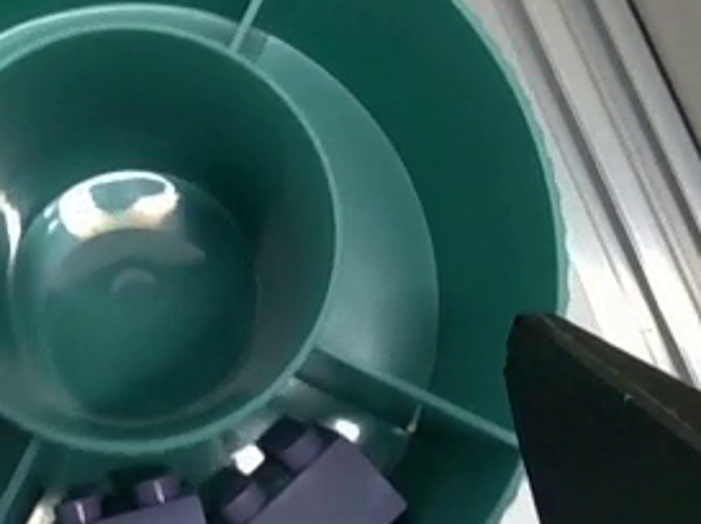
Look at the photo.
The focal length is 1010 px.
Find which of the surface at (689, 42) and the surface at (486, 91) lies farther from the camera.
Between the surface at (689, 42) and the surface at (486, 91), the more distant from the lens is the surface at (689, 42).
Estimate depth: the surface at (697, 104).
From where the picture was taken, the surface at (697, 104) is about 33.0 centimetres away.
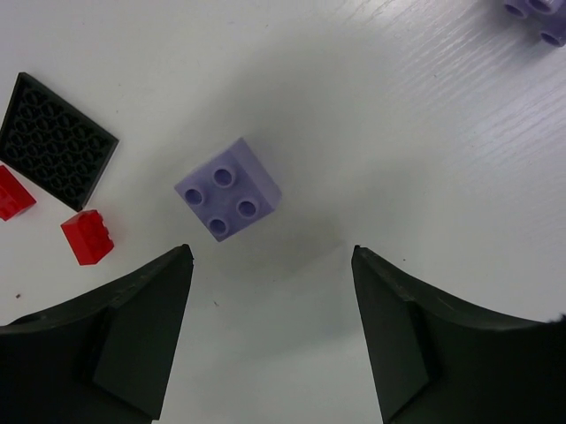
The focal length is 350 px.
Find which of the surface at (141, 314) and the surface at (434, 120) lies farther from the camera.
Between the surface at (141, 314) and the surface at (434, 120), the more distant from the lens is the surface at (434, 120).
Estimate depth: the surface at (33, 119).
From where the picture was taken, the surface at (33, 119) is about 15.7 centimetres away.
